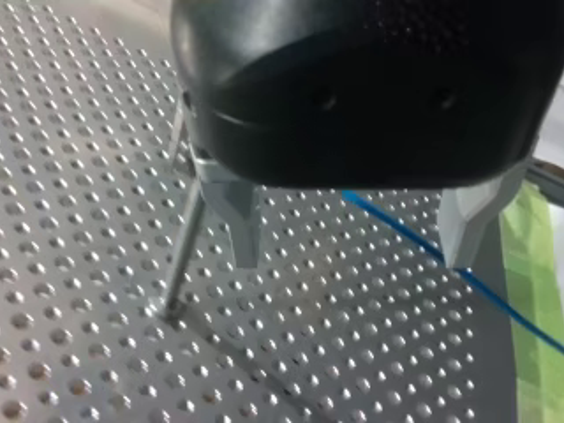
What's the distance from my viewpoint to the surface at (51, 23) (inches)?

17.1 in

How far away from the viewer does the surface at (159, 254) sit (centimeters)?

32.5 cm

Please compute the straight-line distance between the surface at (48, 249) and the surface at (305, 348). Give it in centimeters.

15.5 cm

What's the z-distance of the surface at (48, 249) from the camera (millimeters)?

304 mm

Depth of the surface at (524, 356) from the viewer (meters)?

0.363 m

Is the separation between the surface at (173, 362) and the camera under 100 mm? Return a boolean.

false

